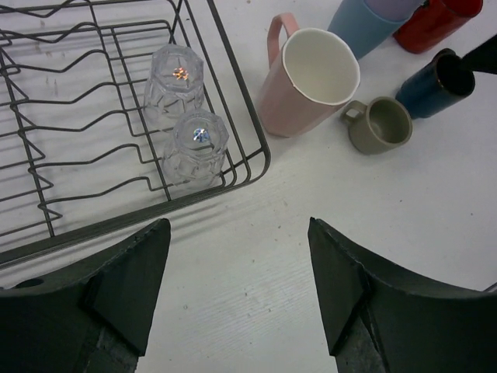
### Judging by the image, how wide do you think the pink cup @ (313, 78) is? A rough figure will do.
0.09 m

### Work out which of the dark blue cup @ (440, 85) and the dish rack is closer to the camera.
the dish rack

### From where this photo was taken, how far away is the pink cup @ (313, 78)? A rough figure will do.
0.33 m

